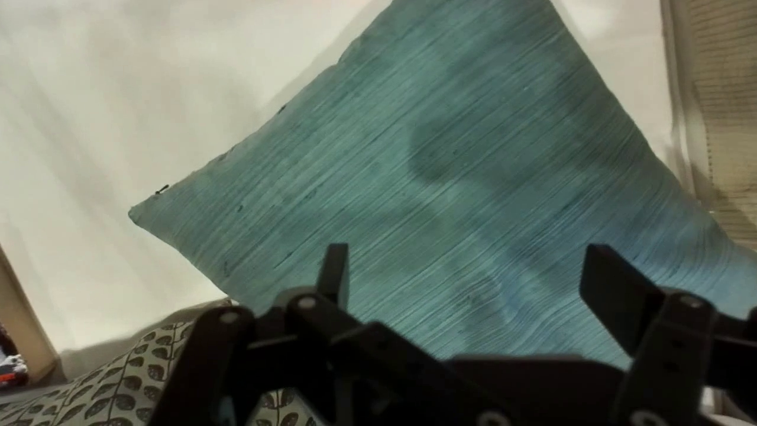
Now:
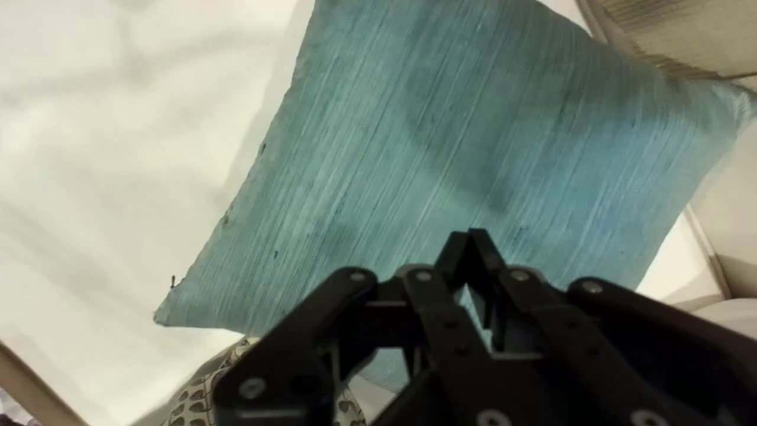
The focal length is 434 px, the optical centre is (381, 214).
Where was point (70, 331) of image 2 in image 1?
[59, 235]
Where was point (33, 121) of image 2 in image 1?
[92, 18]
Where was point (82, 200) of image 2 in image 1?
[114, 111]
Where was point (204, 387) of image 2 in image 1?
[174, 333]
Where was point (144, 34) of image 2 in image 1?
out of view
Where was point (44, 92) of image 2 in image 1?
out of view
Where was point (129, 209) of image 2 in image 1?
[157, 135]
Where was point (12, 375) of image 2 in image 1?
out of view
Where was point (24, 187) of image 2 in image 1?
[62, 79]
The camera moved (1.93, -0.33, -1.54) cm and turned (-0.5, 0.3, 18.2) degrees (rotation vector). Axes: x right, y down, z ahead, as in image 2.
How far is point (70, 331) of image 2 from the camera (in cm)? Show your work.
In image 1: (59, 235)
Lens distortion: small
With the camera's turn undone = (59, 235) rotated by (0.5, -0.3, -18.2) degrees = (78, 331)
Shift in x = 78 − 70 = 8 px, too small to triangulate
Estimated depth ≈ 44.8 cm
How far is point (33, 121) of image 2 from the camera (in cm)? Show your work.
In image 1: (92, 18)
Lens distortion: small
With the camera's turn undone = (92, 18) rotated by (0.5, -0.3, -18.2) degrees = (40, 114)
Shift in x = 40 − 33 = 7 px, too small to triangulate
Estimated depth ≈ 39.3 cm
